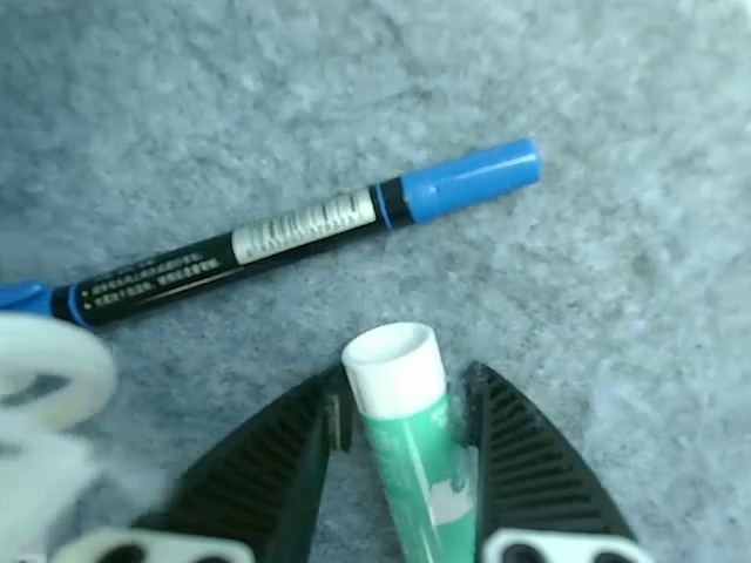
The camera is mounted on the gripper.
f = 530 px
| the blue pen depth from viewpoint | 10.1cm. |
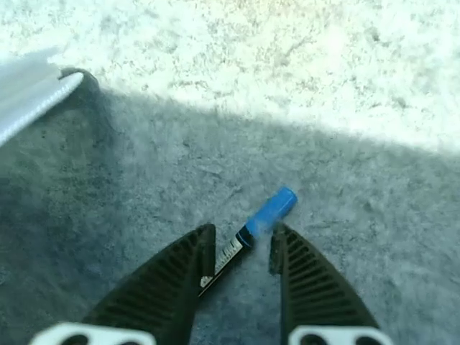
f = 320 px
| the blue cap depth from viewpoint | 14.7cm. |
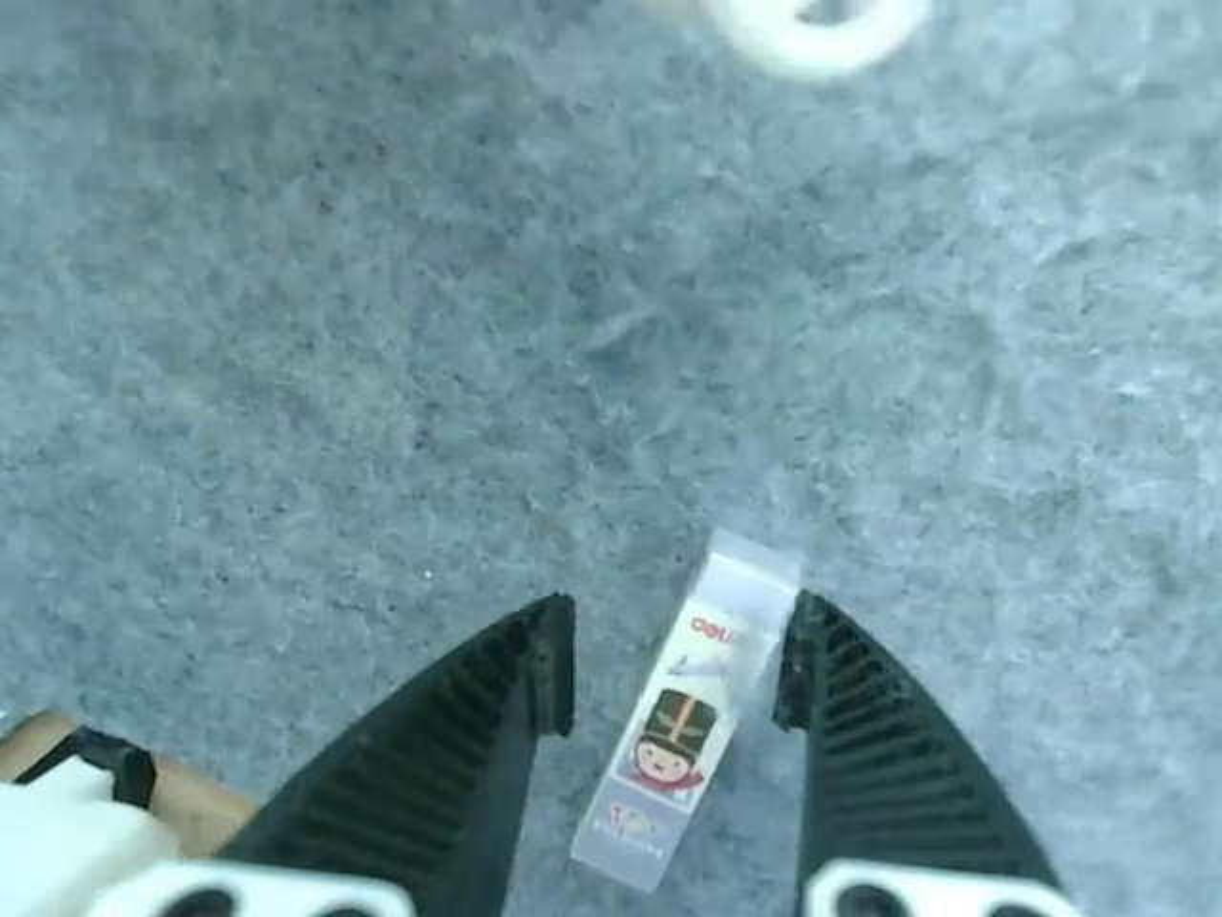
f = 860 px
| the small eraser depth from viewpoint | 13.6cm. |
